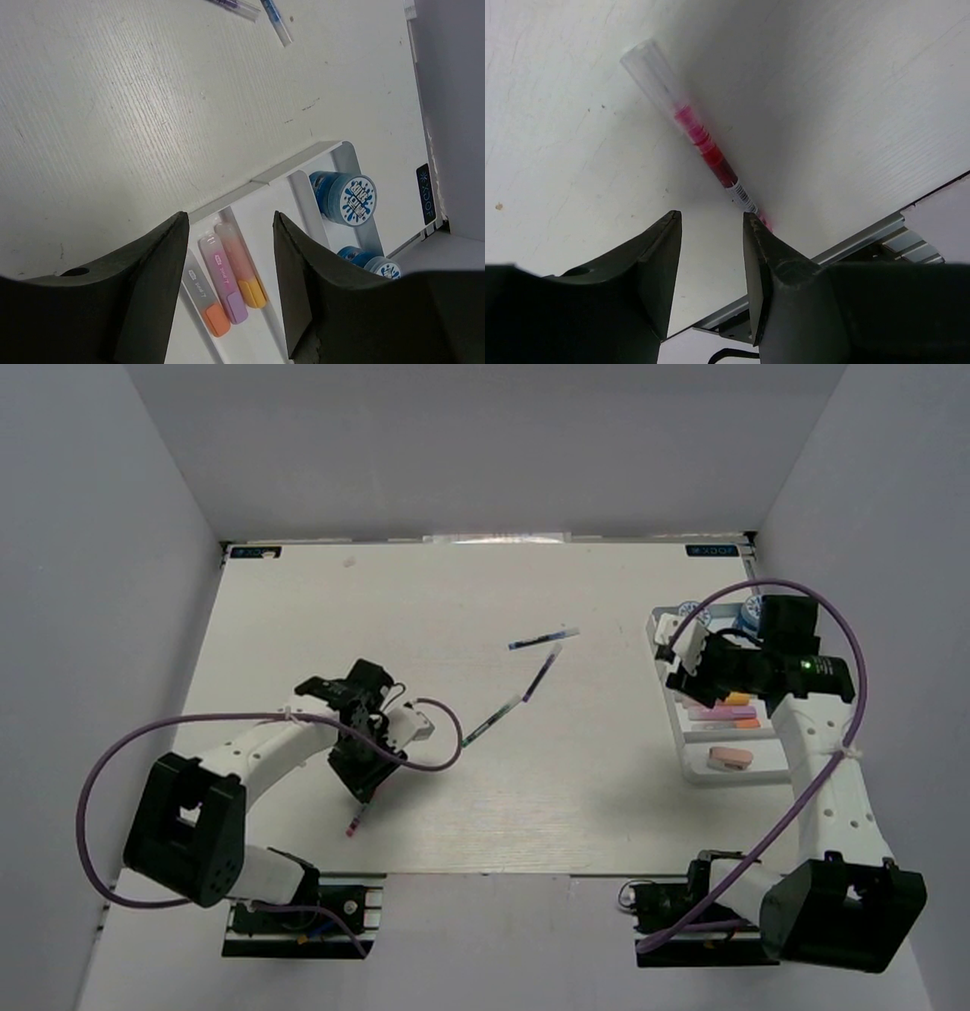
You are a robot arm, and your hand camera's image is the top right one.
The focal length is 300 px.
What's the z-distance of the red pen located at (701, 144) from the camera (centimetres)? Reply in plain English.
The red pen located at (701, 144) sits about 14.7 cm away.

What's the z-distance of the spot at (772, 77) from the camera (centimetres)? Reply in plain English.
The spot at (772, 77) sits about 13.0 cm away.

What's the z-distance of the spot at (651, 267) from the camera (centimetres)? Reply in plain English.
The spot at (651, 267) sits about 9.1 cm away.

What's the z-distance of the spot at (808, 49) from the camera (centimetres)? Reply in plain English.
The spot at (808, 49) sits about 12.3 cm away.

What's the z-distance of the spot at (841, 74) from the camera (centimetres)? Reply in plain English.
The spot at (841, 74) sits about 13.1 cm away.

